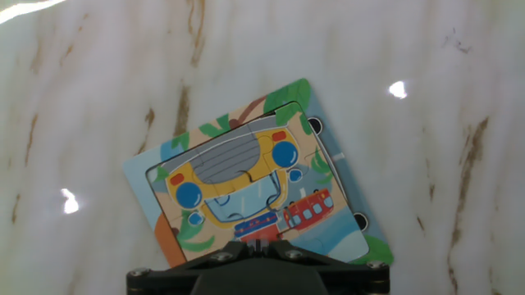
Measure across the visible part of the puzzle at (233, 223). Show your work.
Physical span ≈ 14.4 cm
Endpoints: (165, 255), (349, 169)
Span in the image = √((349 − 165)² + (255 − 169)²) = 203 px
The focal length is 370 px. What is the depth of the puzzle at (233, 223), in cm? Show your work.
Depth = focal length × physical span / span in the image = 370 × 14.4 / 203 = 26.2 cm
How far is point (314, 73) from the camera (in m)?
0.267
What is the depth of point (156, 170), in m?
0.264
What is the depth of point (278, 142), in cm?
26.3
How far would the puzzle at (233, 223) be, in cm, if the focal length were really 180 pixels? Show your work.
Depth = focal length × physical span / span in the image = 180 × 14.4 / 203 = 12.8 cm
